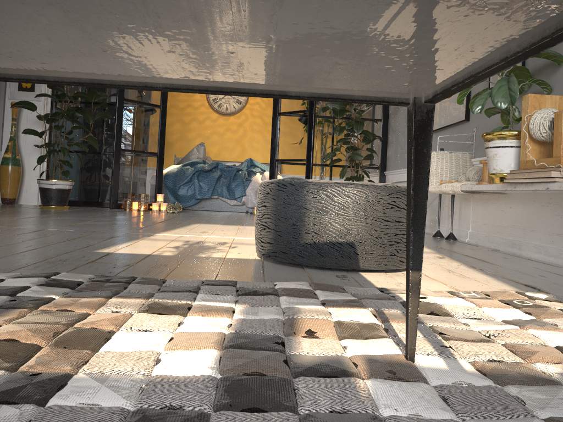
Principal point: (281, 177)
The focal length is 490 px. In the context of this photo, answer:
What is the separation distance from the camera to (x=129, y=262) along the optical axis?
5.93ft

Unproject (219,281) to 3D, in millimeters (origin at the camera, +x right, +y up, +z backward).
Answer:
(-178, -297, -1390)

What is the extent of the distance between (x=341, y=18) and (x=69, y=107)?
5.29 meters

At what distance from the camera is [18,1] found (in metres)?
0.46

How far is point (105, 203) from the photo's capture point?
18.6 ft

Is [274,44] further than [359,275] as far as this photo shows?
No

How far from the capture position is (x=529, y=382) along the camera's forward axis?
2.42 feet

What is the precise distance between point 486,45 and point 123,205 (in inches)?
206

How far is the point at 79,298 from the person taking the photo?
3.70 ft

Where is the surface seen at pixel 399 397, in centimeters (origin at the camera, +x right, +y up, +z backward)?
(16, -30, -66)

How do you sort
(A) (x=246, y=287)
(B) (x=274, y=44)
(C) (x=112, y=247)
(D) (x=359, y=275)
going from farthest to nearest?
(C) (x=112, y=247)
(D) (x=359, y=275)
(A) (x=246, y=287)
(B) (x=274, y=44)

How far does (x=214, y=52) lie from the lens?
60 centimetres

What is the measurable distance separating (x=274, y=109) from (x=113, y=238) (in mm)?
3548

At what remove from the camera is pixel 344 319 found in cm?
105

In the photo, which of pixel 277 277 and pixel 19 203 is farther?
pixel 19 203

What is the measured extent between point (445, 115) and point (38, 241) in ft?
10.3

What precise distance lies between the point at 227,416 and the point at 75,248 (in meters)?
1.75

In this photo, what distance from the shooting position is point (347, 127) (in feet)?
17.2

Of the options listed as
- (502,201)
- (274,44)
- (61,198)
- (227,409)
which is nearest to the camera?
(274,44)

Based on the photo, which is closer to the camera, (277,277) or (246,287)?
(246,287)

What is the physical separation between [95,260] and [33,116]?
4372 millimetres

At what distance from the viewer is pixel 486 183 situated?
2729 millimetres

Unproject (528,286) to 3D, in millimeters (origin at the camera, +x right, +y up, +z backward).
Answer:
(883, -389, -1738)
